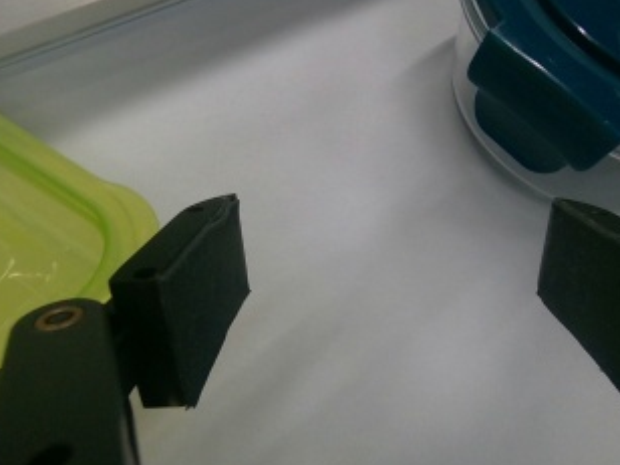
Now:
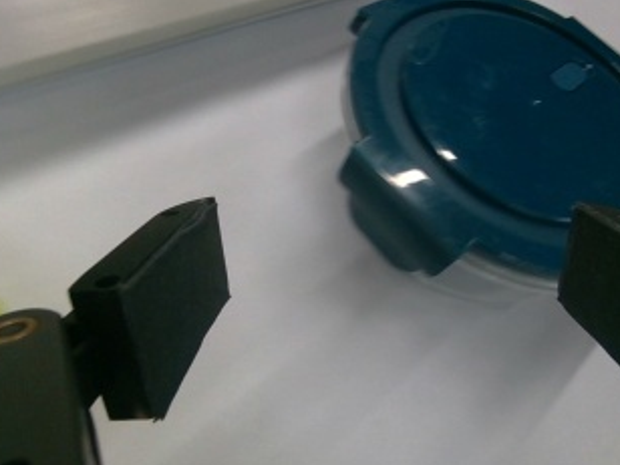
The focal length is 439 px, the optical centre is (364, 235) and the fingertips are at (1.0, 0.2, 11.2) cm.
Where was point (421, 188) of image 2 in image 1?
[565, 68]
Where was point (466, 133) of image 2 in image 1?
[605, 10]
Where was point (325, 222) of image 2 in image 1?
[430, 142]
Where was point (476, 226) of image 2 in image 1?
out of view
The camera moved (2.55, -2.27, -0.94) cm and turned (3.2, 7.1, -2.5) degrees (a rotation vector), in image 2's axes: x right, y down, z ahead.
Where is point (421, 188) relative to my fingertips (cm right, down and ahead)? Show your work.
Match in image 1: (565, 68)
Lens distortion: small
With the camera's turn undone = (565, 68) rotated by (-3.2, -7.1, 2.5) degrees = (505, 110)
Shift in x = 505 - 421 = 84 px
Pixels from centre = 505 - 364 = 141 px
Depth = (focal length * move right - pixels from centre * move ahead) / shift = (439 * 2.55 - 141 * (-0.94)) / 84 = (1119.45 - (-132.54)) / 84 = 1251.99 / 84 = 14.9 cm
Right of the camera = (x - centre x) * depth / focal length = (421 - 364) * 14.9 / 439 = 1.9 cm
Down from the camera = (y - centre y) * depth / focal length = (188 - 235) * 14.9 / 439 = -1.6 cm
Offset = (right, down, depth) - fingertips = (1.9, -1.6, 14.9) - (1.0, 0.2, 11.2) = (0.9, -1.8, 3.7) cm
Between the fingers? no
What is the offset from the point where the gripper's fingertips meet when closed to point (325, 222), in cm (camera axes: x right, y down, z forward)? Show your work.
Match in image 1: (430, 142)
Lens distortion: small
With the camera's turn undone = (430, 142) rotated by (-3.2, -7.1, 2.5) degrees = (378, 170)
Shift in x = 378 - 325 = 53 px
Pixels from centre = 378 - 364 = 14 px
Depth = (focal length * move right - pixels from centre * move ahead) / shift = (439 * 2.55 - 14 * (-0.94)) / 53 = (1119.45 - (-13.16)) / 53 = 1132.61 / 53 = 21.4 cm
Right of the camera = (x - centre x) * depth / focal length = (325 - 364) * 21.4 / 439 = -1.9 cm
Down from the camera = (y - centre y) * depth / focal length = (222 - 235) * 21.4 / 439 = -0.6 cm
Offset = (right, down, depth) - fingertips = (-1.9, -0.6, 21.4) - (1.0, 0.2, 11.2) = (-2.9, -0.8, 10.2) cm
Between the fingers? no
